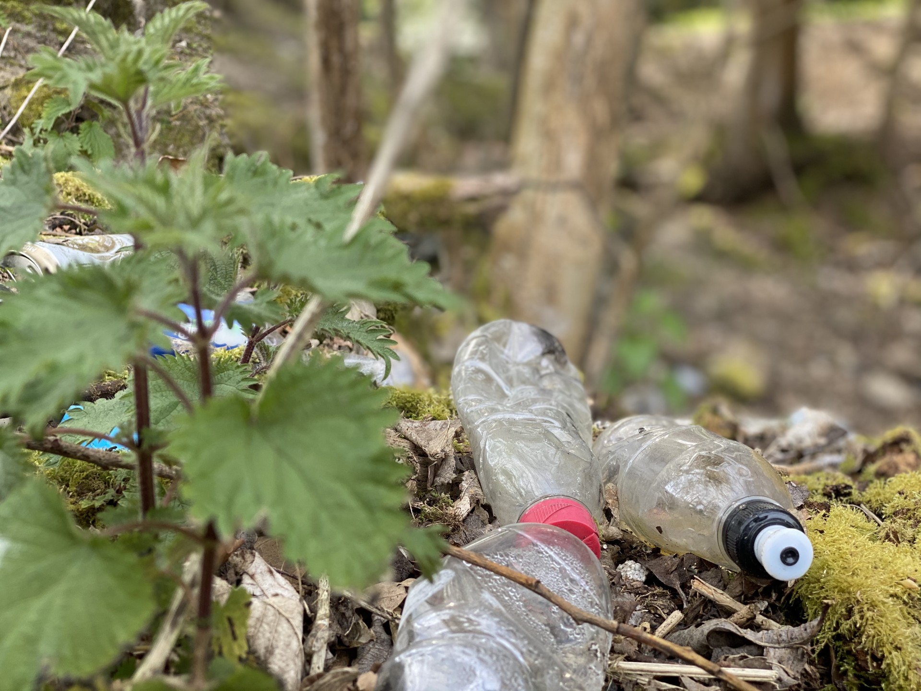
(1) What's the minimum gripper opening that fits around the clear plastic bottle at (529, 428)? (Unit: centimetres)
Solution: 6 cm
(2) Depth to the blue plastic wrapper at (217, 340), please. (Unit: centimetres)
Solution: 52 cm
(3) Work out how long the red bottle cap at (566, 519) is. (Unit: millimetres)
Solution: 30 mm
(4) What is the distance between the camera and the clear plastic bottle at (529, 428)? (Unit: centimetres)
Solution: 47 cm
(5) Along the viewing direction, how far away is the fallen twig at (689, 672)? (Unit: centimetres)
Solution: 38 cm
